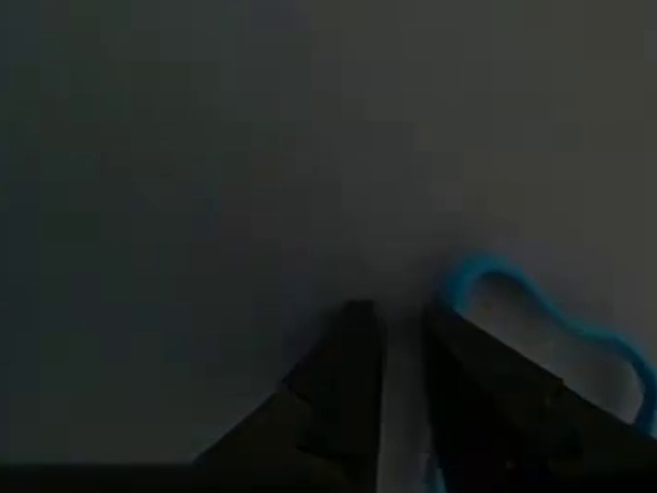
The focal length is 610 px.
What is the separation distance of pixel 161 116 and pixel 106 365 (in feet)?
0.14

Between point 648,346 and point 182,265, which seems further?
point 648,346

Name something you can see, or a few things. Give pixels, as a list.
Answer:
- blue rubber band (567, 342)

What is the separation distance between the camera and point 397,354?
0.388ft

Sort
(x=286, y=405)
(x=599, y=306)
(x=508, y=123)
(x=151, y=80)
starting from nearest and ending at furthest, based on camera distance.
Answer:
(x=286, y=405)
(x=151, y=80)
(x=508, y=123)
(x=599, y=306)

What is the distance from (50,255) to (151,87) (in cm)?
3.0

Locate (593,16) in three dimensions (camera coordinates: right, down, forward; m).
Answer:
(0.048, -0.042, 0.108)

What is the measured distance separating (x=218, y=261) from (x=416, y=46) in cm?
4.9

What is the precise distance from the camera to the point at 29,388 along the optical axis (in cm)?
10.0

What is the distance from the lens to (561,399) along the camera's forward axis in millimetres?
70

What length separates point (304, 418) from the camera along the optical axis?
0.07 metres

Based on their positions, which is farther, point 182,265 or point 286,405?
point 182,265

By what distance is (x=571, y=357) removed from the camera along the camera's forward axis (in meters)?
0.13

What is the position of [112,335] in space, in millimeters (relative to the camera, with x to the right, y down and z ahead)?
(-35, 14, 101)

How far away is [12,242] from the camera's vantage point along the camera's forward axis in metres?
0.09

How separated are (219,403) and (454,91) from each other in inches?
2.73

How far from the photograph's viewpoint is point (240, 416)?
0.11 metres

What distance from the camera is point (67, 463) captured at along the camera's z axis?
10.5 centimetres
